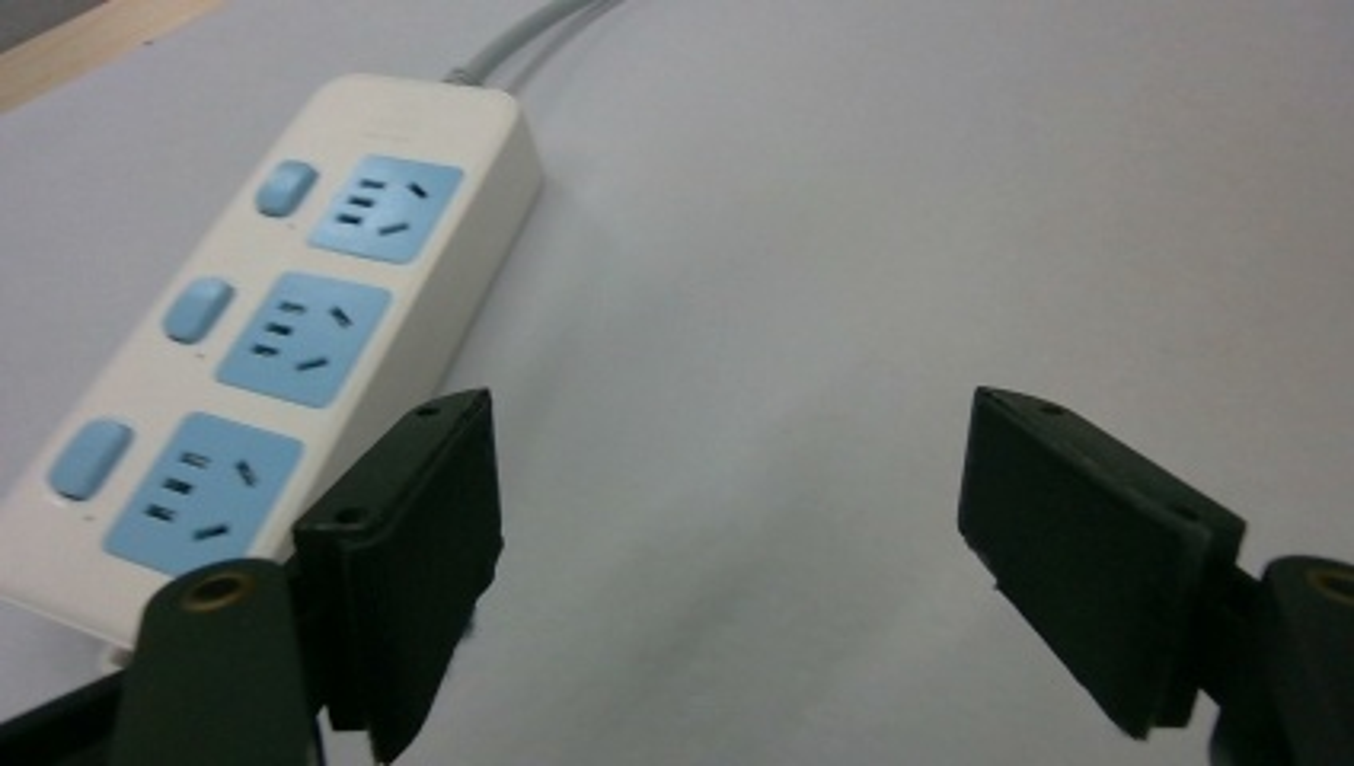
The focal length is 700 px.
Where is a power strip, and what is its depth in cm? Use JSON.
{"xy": [295, 343], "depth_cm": 16.7}
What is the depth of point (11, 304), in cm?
22.5
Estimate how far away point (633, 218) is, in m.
0.21
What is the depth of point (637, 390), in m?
0.19
